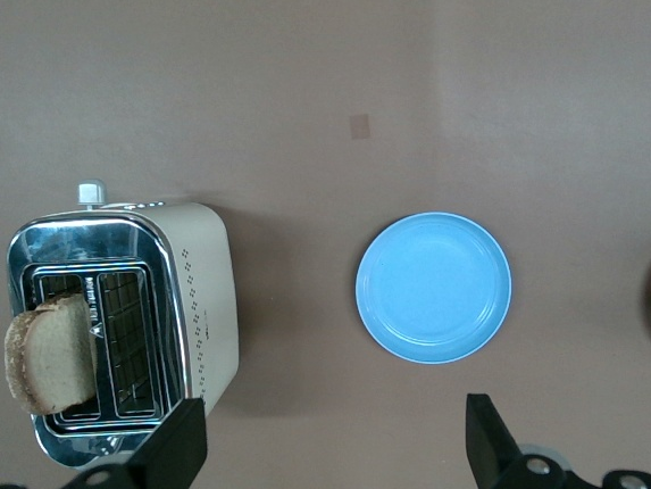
Could you tell me whether the blue plate would fit into a gap 420 mm wide? Format: JSON
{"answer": true}
The blue plate is how far from the camera? Use millimeters. Format: JSON
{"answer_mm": 575}
Now find how far the blue plate at column 433, row 280 is from the toaster at column 150, row 265. Use millimeters. Format: JSON
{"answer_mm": 336}
